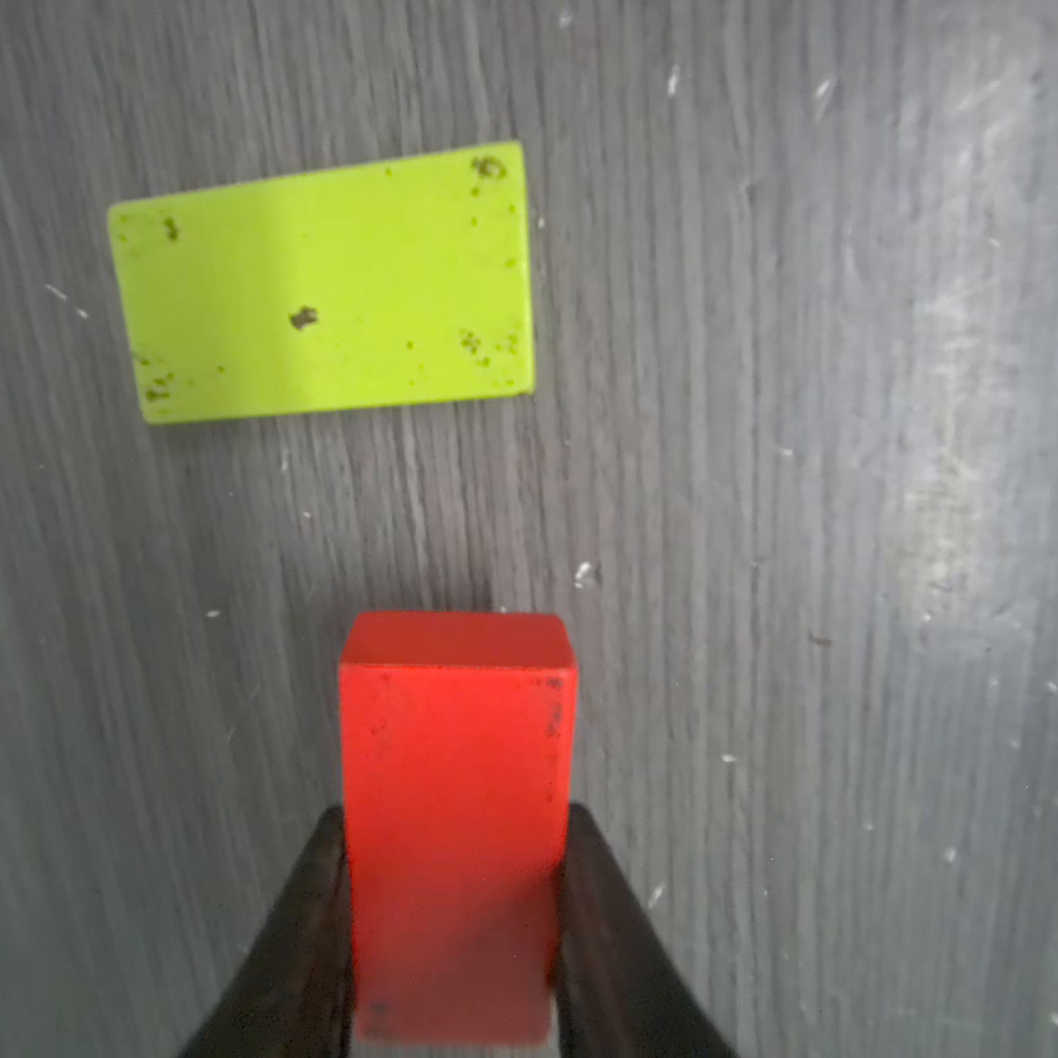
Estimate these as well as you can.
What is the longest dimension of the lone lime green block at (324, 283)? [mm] 58
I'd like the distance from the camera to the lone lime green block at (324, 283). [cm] 8.0
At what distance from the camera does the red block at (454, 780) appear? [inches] 3.0
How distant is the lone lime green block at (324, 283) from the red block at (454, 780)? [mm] 64
